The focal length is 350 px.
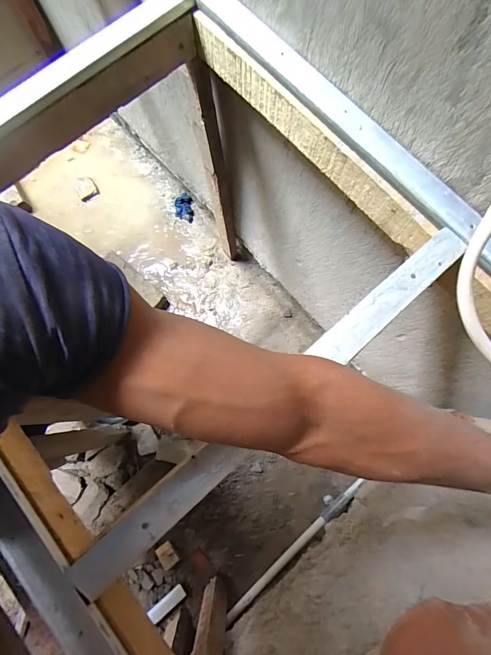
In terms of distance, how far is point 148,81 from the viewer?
1.724 feet

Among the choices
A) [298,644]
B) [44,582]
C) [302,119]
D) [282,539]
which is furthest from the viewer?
[282,539]

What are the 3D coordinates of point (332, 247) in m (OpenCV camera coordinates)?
(0.179, -0.167, 0.720)

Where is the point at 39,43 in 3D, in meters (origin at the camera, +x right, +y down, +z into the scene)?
(-0.766, -1.057, 1.286)

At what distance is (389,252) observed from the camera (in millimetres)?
581

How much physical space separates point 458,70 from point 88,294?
36.9 centimetres

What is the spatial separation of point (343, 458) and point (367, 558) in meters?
0.565

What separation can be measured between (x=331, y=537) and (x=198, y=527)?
442 mm

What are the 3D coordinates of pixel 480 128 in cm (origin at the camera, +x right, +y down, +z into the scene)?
(22.3, -18.9, 33.0)

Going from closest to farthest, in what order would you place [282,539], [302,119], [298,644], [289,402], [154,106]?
1. [289,402]
2. [302,119]
3. [298,644]
4. [154,106]
5. [282,539]

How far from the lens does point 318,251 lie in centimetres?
78.5

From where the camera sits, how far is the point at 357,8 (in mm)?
347

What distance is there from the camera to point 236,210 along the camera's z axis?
1.046 m

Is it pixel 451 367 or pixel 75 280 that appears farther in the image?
pixel 451 367

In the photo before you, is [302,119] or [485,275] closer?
[485,275]

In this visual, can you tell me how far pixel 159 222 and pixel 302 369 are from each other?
1320 millimetres

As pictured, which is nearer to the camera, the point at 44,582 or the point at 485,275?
the point at 44,582

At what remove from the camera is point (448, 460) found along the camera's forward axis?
288 mm

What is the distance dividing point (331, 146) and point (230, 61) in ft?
0.685

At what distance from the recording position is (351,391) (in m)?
0.272

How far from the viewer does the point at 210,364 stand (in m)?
0.231

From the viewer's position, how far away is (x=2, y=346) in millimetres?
162

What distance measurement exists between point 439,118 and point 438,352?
1.463ft
